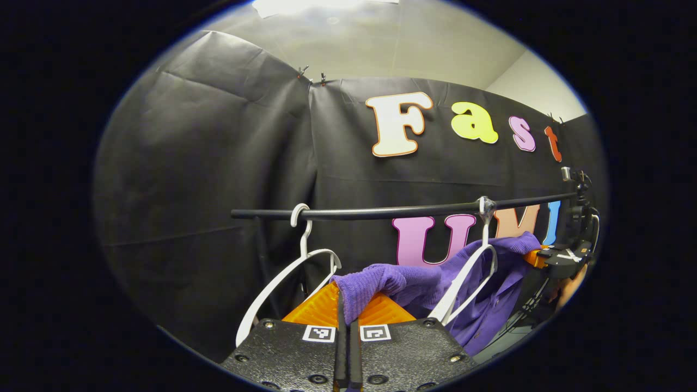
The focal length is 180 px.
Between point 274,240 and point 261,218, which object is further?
point 274,240

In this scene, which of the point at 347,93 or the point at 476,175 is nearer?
the point at 476,175

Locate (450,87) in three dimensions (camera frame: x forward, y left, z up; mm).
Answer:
(534, -466, 576)

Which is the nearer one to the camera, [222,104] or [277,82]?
[222,104]

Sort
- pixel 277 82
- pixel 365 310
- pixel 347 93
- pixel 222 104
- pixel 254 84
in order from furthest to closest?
pixel 347 93 → pixel 277 82 → pixel 254 84 → pixel 222 104 → pixel 365 310

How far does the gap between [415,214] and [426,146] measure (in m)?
0.448

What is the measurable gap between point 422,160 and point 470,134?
24.9 centimetres

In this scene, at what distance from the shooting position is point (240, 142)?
343mm

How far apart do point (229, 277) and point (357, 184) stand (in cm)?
49.9

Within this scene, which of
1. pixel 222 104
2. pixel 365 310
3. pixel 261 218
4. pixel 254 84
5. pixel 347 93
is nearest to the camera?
pixel 365 310

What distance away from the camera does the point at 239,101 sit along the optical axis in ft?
1.077

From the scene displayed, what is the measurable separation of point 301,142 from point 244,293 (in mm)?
552

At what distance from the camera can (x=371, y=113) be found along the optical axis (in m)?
0.608

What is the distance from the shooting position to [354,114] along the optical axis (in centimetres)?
62.6

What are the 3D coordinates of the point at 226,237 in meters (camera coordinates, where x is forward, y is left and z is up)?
(0.289, 0.250, -0.089)

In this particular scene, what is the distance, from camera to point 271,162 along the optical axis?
436mm

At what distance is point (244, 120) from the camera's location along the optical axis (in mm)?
350

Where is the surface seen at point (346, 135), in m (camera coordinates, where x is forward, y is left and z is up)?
(0.619, 0.007, 0.274)

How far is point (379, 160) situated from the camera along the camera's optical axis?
1.927 feet

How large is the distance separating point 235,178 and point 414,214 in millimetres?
364

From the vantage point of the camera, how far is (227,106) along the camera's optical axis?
29.5cm

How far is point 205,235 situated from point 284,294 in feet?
1.259

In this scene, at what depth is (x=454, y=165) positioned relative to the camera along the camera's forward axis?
0.519 meters
